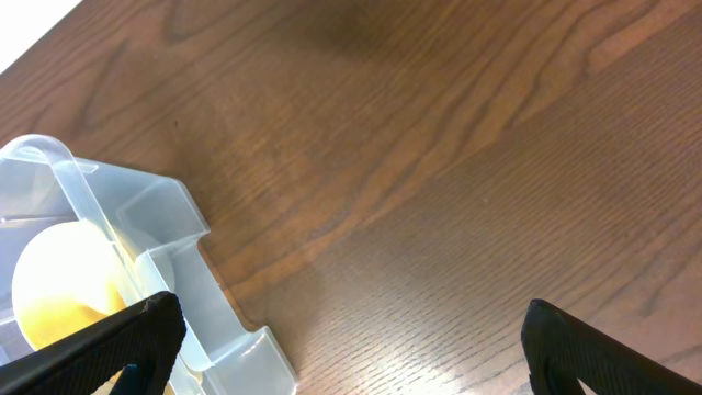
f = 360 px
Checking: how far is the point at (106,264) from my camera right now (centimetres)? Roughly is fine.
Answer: 21
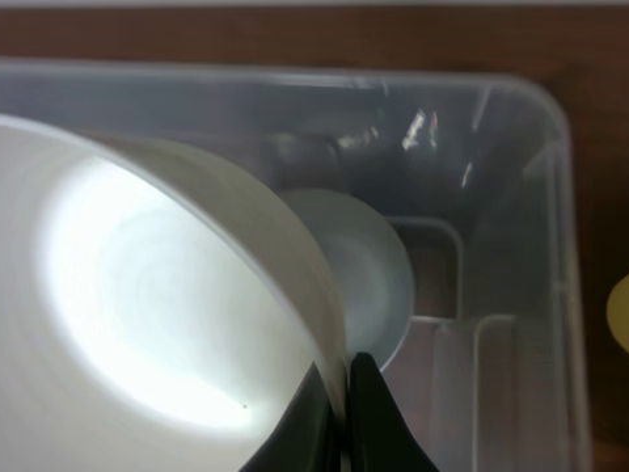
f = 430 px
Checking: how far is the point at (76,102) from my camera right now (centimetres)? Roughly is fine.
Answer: 21
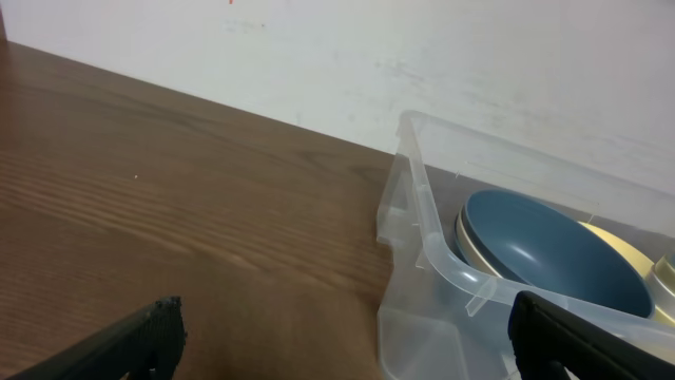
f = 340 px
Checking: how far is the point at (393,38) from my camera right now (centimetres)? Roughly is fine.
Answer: 53
